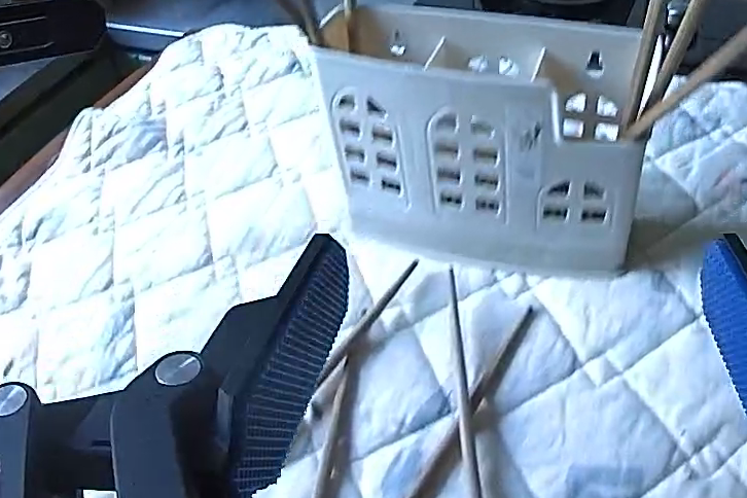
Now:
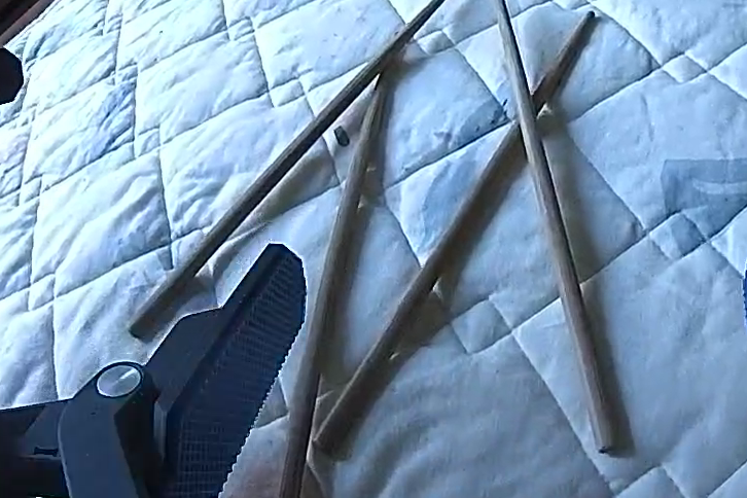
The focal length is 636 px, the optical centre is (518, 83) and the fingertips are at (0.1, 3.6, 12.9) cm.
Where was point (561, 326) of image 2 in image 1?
out of view
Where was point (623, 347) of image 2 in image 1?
out of view
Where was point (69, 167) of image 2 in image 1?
[81, 383]
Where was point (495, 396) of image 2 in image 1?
out of view
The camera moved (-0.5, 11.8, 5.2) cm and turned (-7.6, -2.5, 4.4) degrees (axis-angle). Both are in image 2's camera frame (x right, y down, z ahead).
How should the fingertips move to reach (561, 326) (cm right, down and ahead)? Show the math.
Same point in image 1: out of view, so can't triangulate
Depth by eye ≈ 19.3 cm
Right of the camera ≈ 1.4 cm
Down from the camera ≈ 7.8 cm
From the fingertips = (right, down, depth) − fingertips = (1.4, 7.8, 19.3) − (0.1, 3.6, 12.9) = (1.3, 4.2, 6.4) cm
Between the fingers? no
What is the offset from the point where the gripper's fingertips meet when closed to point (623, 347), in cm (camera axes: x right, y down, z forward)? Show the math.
Same point in image 1: out of view, so can't triangulate
Depth by eye ≈ 18.5 cm
Right of the camera ≈ 3.3 cm
Down from the camera ≈ 8.3 cm
From the fingertips = (right, down, depth) − fingertips = (3.3, 8.3, 18.5) − (0.1, 3.6, 12.9) = (3.2, 4.7, 5.6) cm
Between the fingers? no
